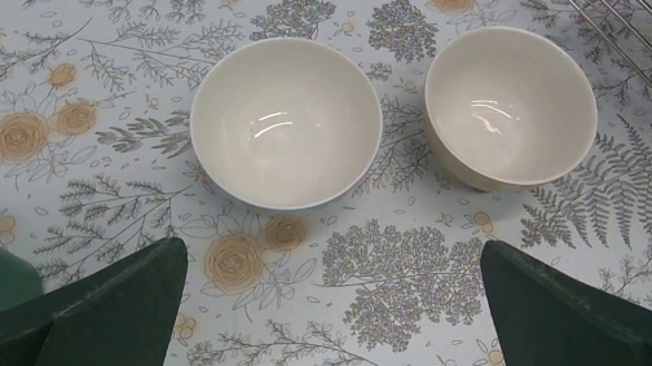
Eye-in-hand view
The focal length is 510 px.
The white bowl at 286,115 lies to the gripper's left.
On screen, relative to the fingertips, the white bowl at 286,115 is higher.
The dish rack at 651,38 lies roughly 0.423 m from the fingertips.
